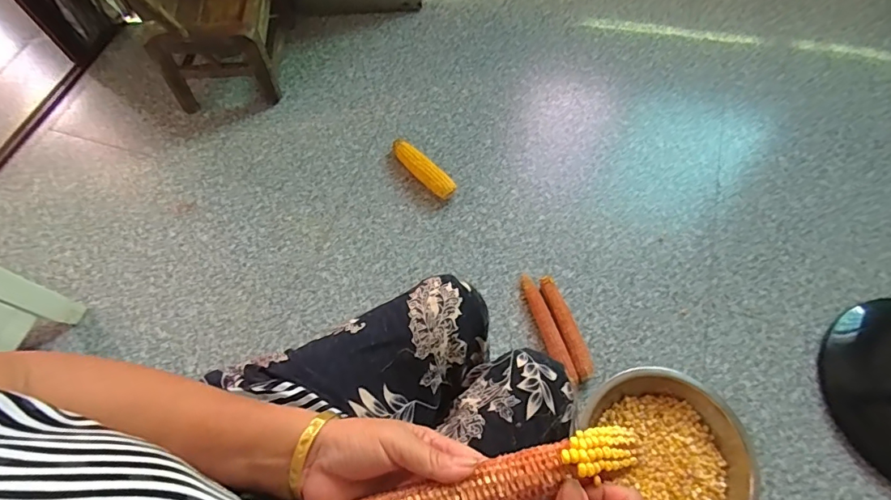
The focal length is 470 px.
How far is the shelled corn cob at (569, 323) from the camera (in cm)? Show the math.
Opposite edges: (544, 276), (589, 377)
Real span: about 21.4 cm
Span in the image = sqrt((589 - 544)^2 + (377 - 276)^2) = 111 px
Distance from the camera = focal length * real span / span in the image = 470 * 21.4 / 111 = 90.6 cm
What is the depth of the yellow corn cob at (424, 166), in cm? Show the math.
Opposite edges: (393, 142), (453, 194)
Real span: about 18.1 cm
Span in the image = sqrt((453 - 393)^2 + (194 - 142)^2) = 79 px
Distance from the camera = focal length * real span / span in the image = 470 * 18.1 / 79 = 107.7 cm
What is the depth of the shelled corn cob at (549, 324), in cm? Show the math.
Opposite edges: (522, 274), (572, 382)
Real span: about 23.1 cm
Span in the image = sqrt((572 - 522)^2 + (382 - 274)^2) = 119 px
Distance from the camera = focal length * real span / span in the image = 470 * 23.1 / 119 = 91.2 cm
